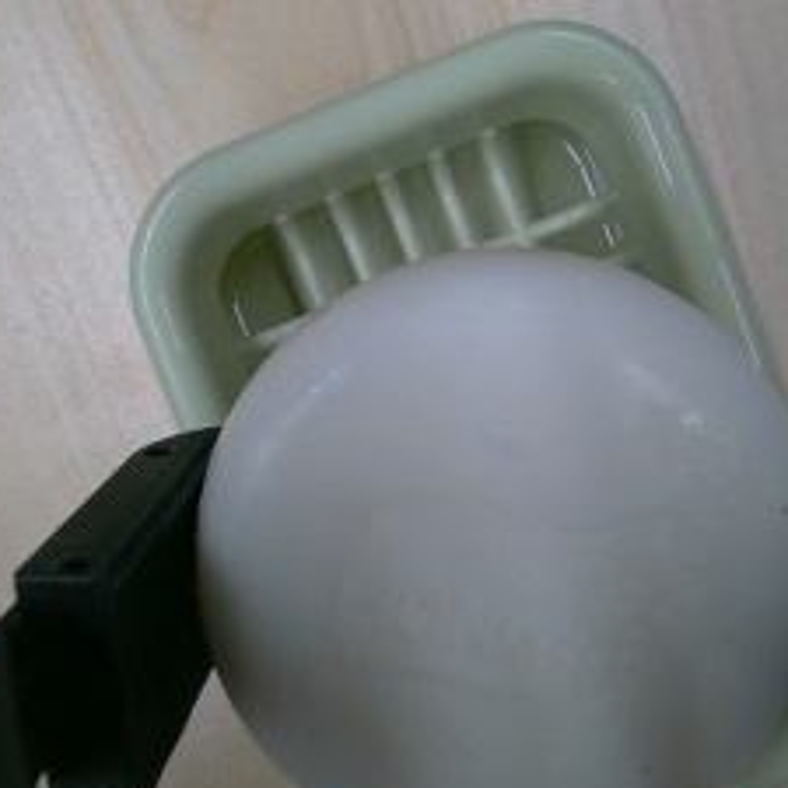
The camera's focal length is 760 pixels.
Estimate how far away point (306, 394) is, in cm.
6.9
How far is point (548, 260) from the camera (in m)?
0.07
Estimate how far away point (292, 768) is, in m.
0.08
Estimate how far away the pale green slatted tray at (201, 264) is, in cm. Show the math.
True size: about 8.1 cm
Edge pixels: (136, 245), (708, 197)
Apparent size = sqrt((708 - 136)^2 + (245 - 197)^2) = 574 px
Depth = focal length * true size / apparent size = 760 * 8.1 / 574 = 10.7 cm
